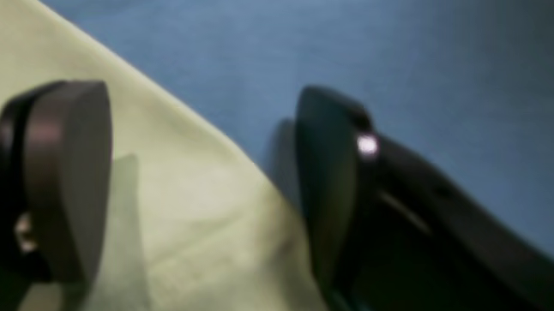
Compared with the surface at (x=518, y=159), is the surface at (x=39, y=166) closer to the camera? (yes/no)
Yes.
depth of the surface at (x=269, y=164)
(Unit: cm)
12.5 cm.
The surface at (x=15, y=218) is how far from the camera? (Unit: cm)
7.7 cm.
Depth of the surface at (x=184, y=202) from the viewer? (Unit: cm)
11.8 cm.
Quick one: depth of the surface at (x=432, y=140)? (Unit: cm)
12.0 cm.
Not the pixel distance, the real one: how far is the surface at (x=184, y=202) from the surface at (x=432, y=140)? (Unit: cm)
6.2 cm.
